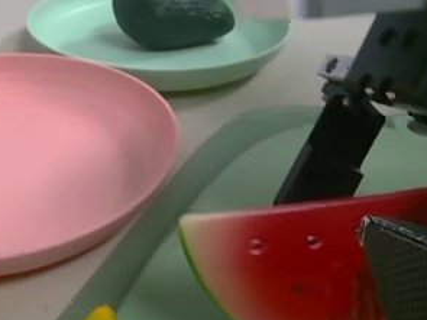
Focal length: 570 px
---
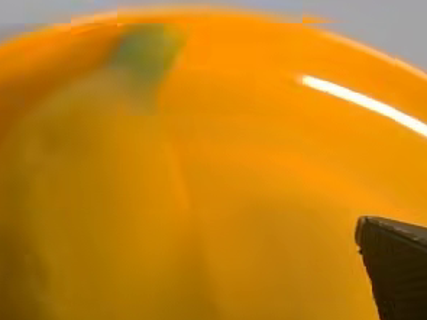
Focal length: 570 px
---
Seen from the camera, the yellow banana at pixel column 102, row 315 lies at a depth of 8.5 cm.
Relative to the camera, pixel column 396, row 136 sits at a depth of 17.4 cm.
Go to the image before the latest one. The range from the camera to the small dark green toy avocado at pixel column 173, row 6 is 38.2 cm.
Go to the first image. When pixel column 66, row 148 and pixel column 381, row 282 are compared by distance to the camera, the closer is pixel column 381, row 282.
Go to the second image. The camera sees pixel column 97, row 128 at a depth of 10.0 cm.
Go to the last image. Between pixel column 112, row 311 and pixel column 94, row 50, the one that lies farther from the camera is pixel column 94, row 50.
